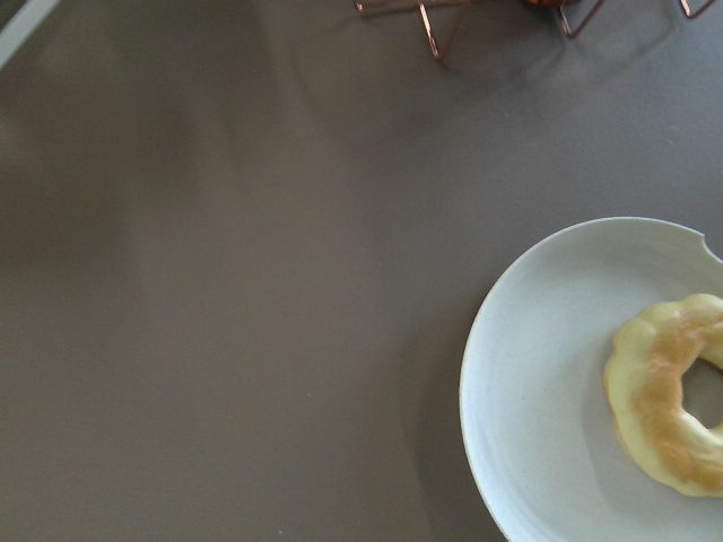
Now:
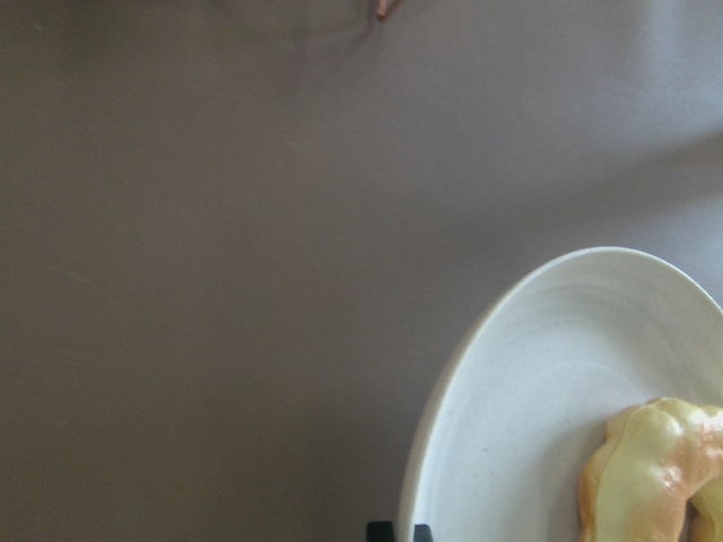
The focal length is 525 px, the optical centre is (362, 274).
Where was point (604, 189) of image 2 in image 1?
out of view
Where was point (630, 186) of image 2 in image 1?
out of view
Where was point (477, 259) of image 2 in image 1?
out of view
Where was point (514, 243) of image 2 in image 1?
out of view
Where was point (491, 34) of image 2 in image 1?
out of view
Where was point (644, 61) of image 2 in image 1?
out of view
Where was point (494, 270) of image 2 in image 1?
out of view
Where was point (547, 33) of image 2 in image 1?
out of view
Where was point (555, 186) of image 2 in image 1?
out of view
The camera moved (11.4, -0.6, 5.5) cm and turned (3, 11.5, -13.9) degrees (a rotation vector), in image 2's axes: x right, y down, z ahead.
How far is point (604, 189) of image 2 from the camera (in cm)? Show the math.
Same point in image 1: out of view, so can't triangulate
Estimated depth ≈ 29.8 cm
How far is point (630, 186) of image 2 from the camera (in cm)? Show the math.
Same point in image 1: out of view, so can't triangulate
Estimated depth ≈ 30.6 cm
